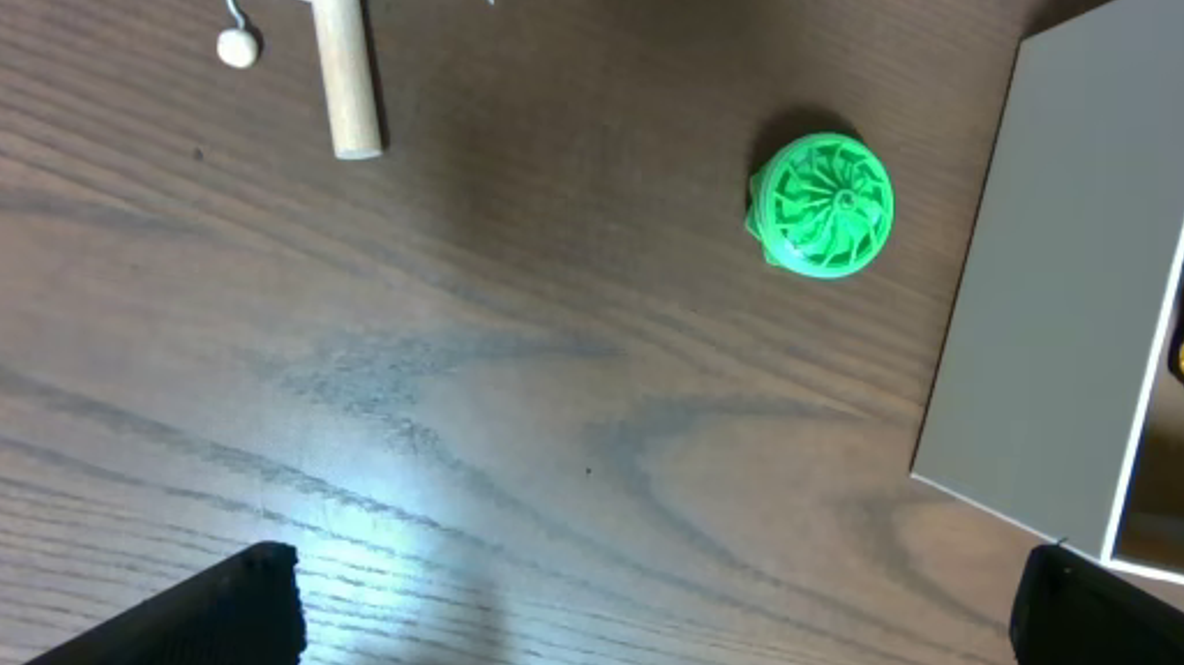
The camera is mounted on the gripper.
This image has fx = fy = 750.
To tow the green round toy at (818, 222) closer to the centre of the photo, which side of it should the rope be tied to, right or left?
left
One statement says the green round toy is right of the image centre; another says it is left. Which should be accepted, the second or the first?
the first
